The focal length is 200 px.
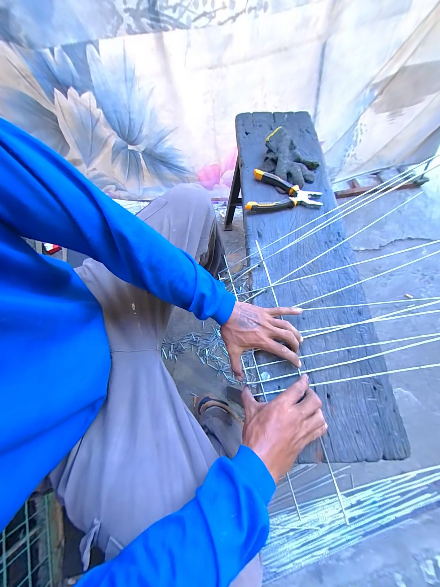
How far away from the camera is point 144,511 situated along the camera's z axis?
258 mm

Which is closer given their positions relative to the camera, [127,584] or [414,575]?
[127,584]

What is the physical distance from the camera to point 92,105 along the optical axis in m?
0.606

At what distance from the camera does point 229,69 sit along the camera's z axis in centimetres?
66.7

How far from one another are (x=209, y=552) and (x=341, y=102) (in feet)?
4.219

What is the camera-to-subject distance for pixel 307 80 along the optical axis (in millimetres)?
744

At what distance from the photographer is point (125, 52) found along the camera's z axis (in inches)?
22.10

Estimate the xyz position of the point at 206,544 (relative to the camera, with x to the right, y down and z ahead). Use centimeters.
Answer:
(-1.3, 25.6, 20.2)

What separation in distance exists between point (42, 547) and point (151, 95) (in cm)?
139.3

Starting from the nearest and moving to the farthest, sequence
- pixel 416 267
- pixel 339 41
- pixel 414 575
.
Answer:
1. pixel 414 575
2. pixel 339 41
3. pixel 416 267

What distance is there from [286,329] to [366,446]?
0.232 m

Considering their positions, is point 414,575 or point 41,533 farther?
point 41,533

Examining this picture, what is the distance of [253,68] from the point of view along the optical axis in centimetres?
67.0

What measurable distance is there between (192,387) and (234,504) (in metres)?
0.535

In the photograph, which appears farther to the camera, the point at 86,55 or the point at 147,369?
the point at 86,55

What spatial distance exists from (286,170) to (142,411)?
2.084 ft

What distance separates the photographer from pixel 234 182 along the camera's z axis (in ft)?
2.635

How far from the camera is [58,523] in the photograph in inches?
23.34

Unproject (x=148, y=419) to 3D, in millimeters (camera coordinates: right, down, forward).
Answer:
(-111, 195, 307)

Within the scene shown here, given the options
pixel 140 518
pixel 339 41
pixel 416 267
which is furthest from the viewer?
pixel 416 267

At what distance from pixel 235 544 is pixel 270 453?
9.2 centimetres

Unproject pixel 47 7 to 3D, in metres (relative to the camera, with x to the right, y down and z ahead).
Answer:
(-0.403, -0.669, 0.463)

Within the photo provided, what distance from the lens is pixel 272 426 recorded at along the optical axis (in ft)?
0.929
